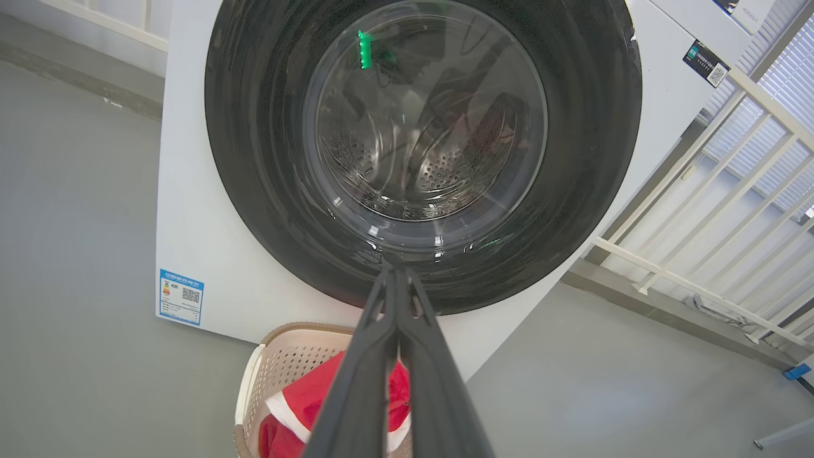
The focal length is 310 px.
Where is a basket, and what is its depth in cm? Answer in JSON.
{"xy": [301, 344], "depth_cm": 47.4}
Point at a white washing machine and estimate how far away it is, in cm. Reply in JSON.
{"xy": [434, 135], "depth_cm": 38.7}
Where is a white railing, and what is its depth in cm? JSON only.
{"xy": [719, 294], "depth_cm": 141.2}
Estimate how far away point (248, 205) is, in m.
0.37
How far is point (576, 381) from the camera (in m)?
0.85
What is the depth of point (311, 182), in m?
0.39
